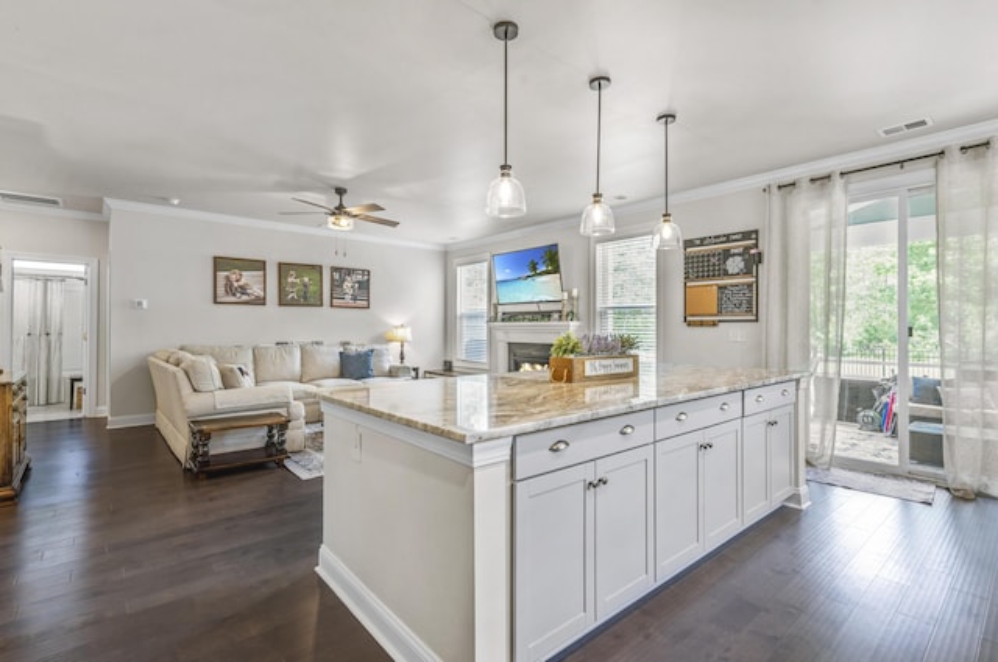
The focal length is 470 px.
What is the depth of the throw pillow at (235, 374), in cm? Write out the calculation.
Opposite edges: (220, 376), (251, 376)
True size ≈ 30.3 cm
Apparent size = 251 − 220 = 31 px
Depth = focal length × true size ÷ apparent size = 470 × 30.3 ÷ 31 = 459.4 cm
